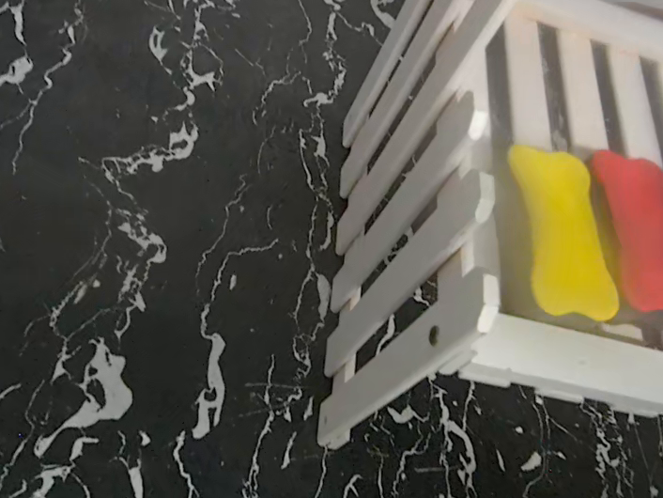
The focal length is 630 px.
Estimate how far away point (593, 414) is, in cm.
38.7
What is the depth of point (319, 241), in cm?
38.9
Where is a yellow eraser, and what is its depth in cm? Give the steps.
Pixel: (575, 287)
Endpoints: (549, 151), (579, 313)
Size in the image = sqrt((579 - 549)**2 + (313 - 151)**2) = 165 px
True size ~ 6.6 cm
Depth = focal length * true size / size in the image = 630 * 6.6 / 165 = 25.2 cm
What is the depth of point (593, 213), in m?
0.254
